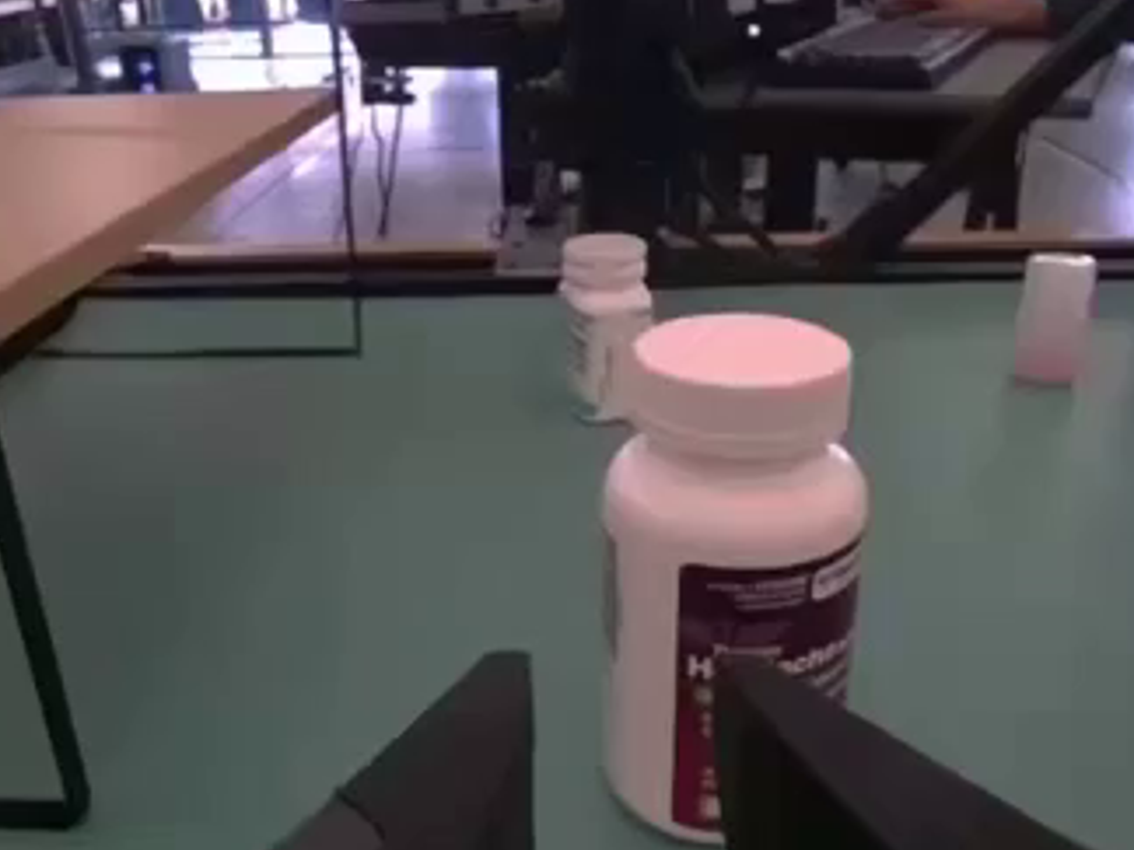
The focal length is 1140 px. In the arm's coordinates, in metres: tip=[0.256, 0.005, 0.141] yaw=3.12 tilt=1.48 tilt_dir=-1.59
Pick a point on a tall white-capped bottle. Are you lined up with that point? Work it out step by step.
Tall white-capped bottle: at (729, 575)
Going straight down, the gripper lands: below the image
Offset right in the image: about 0.035 m
Offset up in the image: about 0.143 m
Image right, in the arm's axes = (cos(yaw), sin(yaw)) = (cos(3.12), sin(3.12)) = (-1.000, 0.022)
Image up, in the arm's axes = (-sin(yaw), cos(yaw)) = (-0.022, -1.000)
Move = offset right * image right + offset up * image up = 0.035 * (-1.000, 0.022) + 0.143 * (-0.022, -1.000) = (-0.038, -0.142) m
Target = tip + move = (0.256, 0.005) + (-0.038, -0.142) = (0.218, -0.137) m
Distance to move = sqrt((-0.038)^2 + (-0.142)^2) = 0.147 m
Lined up (within 0.02 m)? 0.147 >= 0.02, so no
